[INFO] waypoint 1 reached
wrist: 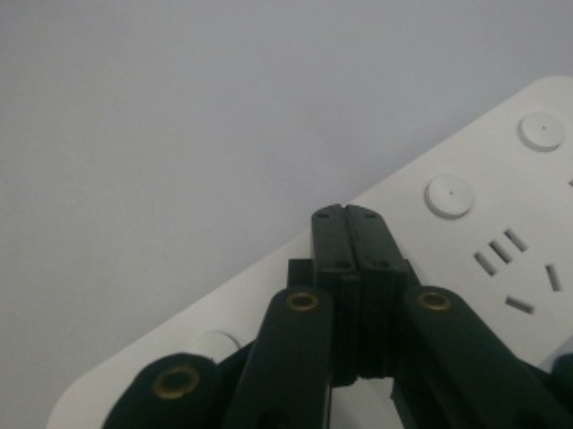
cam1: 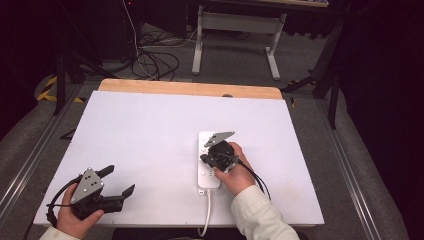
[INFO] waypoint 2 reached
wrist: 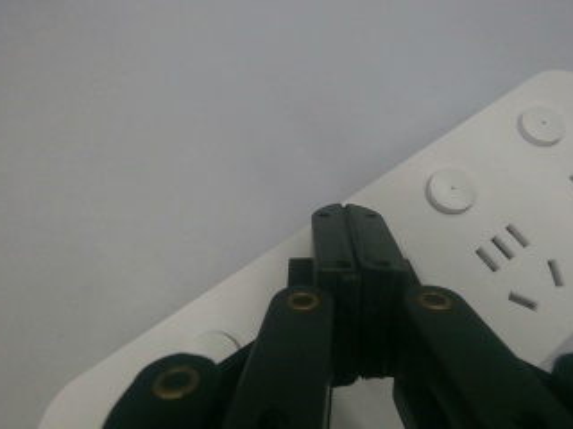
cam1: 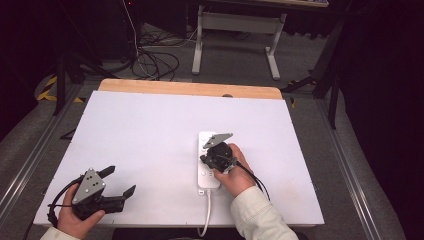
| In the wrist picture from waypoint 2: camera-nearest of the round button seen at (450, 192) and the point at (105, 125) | The round button seen at (450, 192) |
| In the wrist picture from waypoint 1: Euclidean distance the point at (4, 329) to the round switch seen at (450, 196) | 16.1 centimeters |
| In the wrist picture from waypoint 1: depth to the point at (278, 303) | 7.1 centimeters |
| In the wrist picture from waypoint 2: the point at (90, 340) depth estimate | 13.5 centimeters |
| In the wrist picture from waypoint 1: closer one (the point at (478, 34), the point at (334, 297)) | The point at (334, 297) |
